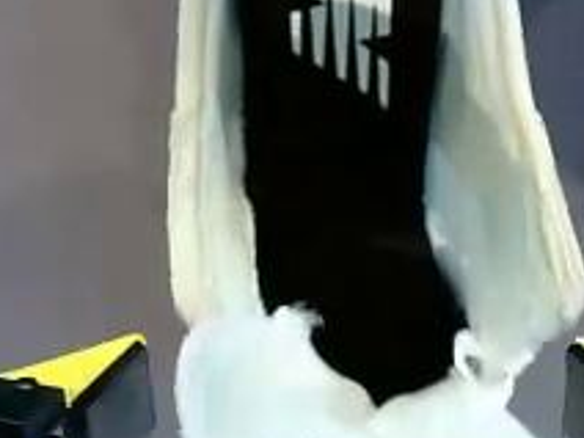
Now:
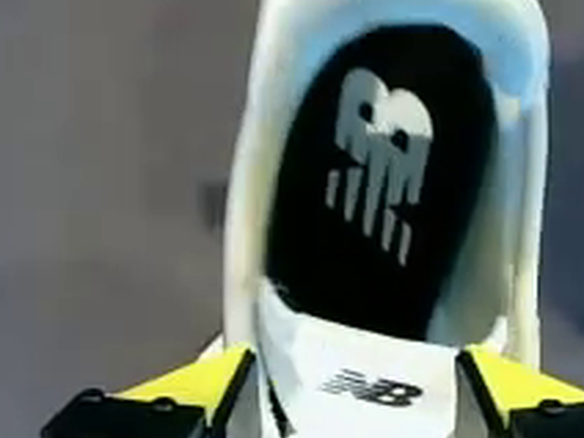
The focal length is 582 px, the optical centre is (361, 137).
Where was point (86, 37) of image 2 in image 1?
out of view
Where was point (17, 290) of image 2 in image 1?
[12, 237]
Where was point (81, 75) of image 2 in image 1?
out of view
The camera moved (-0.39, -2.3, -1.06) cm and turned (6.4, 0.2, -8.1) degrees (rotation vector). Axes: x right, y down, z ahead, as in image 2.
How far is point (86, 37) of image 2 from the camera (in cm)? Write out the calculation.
Same point in image 1: out of view, so can't triangulate
Depth: about 20.5 cm
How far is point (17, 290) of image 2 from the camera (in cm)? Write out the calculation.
Same point in image 1: (12, 237)
Lens distortion: too large to triangulate
Depth: about 21.8 cm
